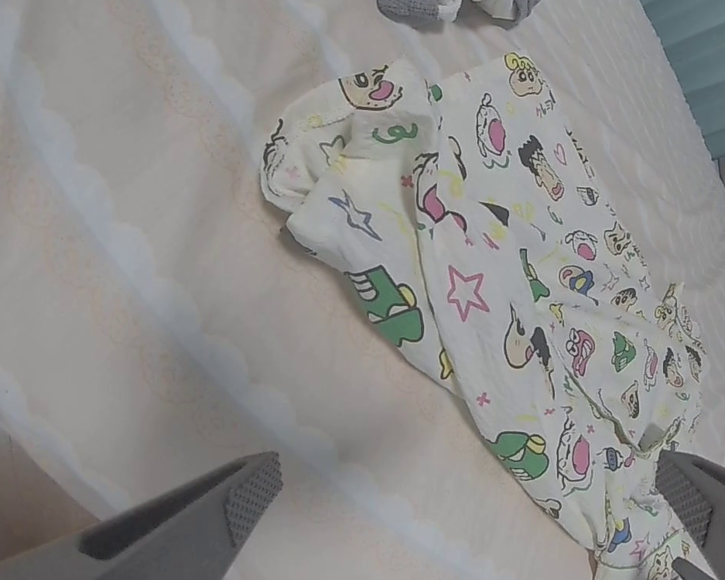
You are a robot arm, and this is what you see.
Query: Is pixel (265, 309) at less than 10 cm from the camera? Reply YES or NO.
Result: NO.
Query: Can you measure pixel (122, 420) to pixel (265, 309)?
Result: 7.4 cm.
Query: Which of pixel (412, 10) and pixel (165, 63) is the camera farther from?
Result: Pixel (412, 10).
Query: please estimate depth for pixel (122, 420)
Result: 14.9 cm.
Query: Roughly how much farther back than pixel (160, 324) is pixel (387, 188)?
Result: 4.1 cm.
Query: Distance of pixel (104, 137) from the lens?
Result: 15.3 cm.
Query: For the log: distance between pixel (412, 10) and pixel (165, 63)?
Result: 17.2 cm.
